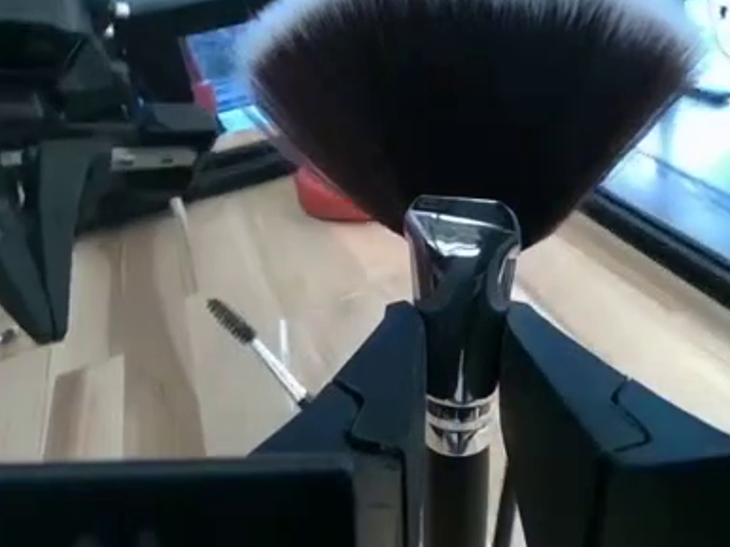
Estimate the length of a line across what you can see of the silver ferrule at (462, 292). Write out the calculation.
Actual size: about 4.5 cm
Edges: (462, 199), (462, 455)
Size in the image = 455 - 199 = 256 px
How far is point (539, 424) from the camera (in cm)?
7.8
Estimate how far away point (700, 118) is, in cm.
272.5
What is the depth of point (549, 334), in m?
0.092
